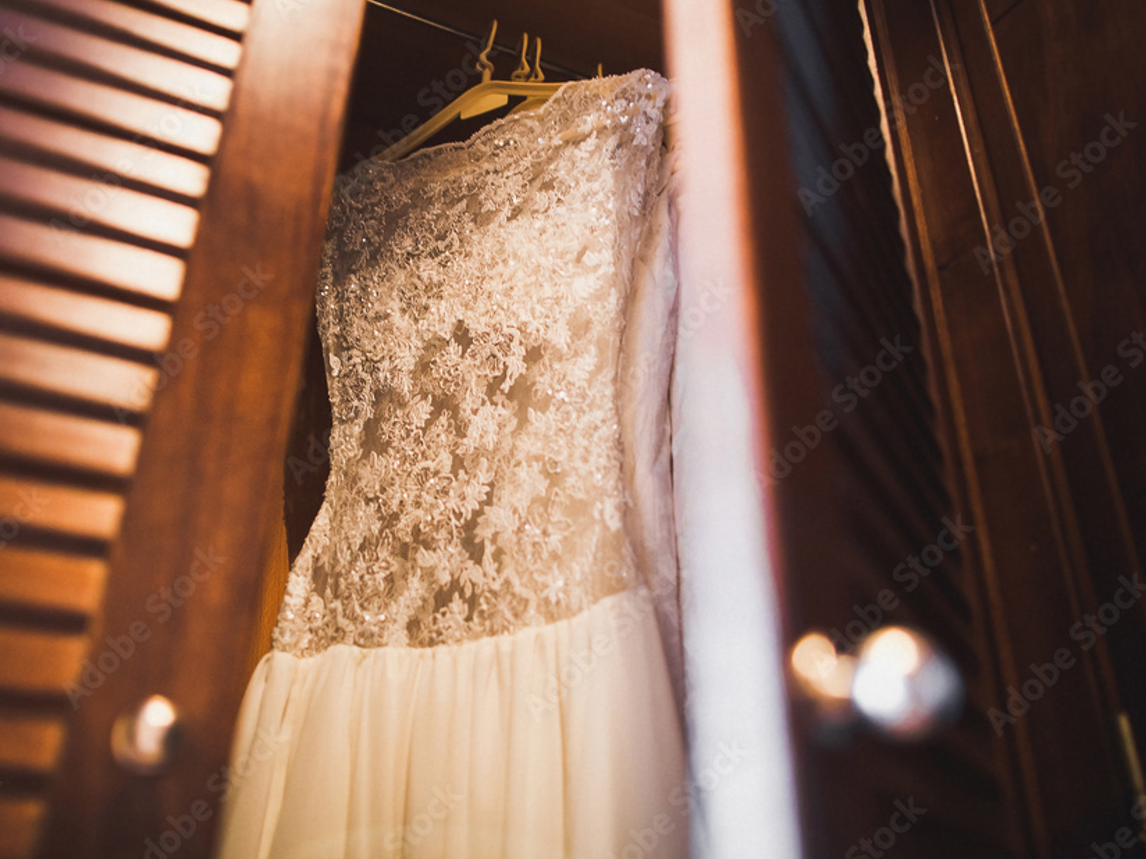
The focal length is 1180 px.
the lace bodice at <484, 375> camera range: 31.9 inches
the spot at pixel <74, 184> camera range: 18.1 inches
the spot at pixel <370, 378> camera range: 34.8 inches
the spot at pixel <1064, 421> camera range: 22.0 inches
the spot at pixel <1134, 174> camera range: 22.3 inches
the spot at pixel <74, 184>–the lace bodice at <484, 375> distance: 15.3 inches
